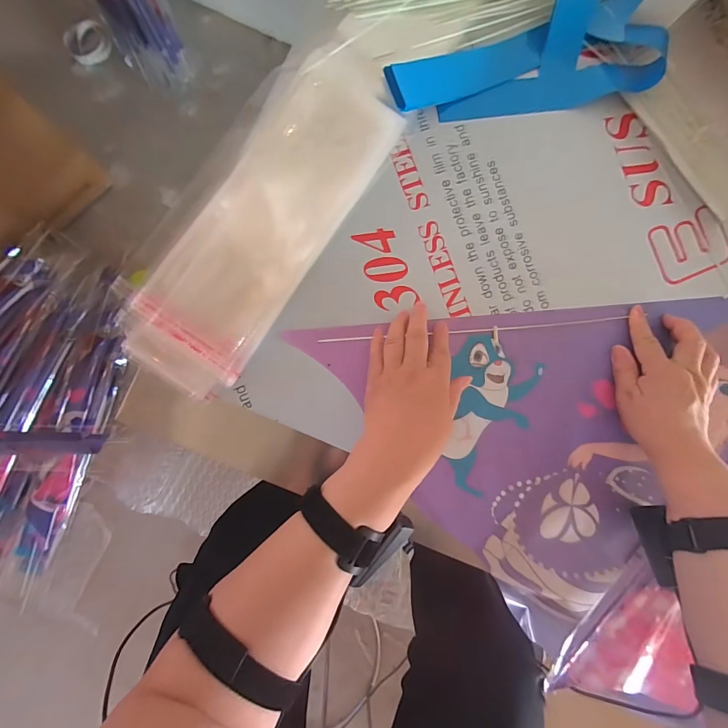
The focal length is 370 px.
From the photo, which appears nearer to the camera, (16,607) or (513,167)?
(513,167)

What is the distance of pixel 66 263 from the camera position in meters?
0.731

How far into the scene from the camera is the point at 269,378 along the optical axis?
0.369 metres

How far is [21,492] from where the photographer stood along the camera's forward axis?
72.4 cm

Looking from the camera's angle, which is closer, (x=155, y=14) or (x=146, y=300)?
(x=146, y=300)

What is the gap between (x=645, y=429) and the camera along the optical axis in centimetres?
35.1

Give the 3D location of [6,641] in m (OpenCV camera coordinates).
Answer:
(-0.742, 0.576, 0.761)

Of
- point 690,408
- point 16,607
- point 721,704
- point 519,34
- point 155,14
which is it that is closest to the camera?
point 721,704

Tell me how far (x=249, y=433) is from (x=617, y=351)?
2.253 feet

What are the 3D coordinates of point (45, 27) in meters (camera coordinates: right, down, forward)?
(-0.720, -0.760, 0.828)

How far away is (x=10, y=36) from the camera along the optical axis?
0.789 metres

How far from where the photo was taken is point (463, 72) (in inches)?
15.51

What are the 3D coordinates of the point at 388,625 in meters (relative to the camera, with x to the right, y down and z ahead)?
(0.053, 0.563, 0.790)

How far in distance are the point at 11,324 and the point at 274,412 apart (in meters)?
0.691

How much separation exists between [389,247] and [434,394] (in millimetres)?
169

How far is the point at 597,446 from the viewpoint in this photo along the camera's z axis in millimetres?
392

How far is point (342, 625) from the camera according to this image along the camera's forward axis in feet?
2.549

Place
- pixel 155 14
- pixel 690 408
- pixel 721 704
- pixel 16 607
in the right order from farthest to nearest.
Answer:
pixel 16 607, pixel 155 14, pixel 690 408, pixel 721 704

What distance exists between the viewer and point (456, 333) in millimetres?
384

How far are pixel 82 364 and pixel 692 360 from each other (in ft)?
3.206

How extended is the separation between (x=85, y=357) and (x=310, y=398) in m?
0.636

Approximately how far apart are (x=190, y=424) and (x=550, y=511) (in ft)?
2.169

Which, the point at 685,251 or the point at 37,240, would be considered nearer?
the point at 685,251
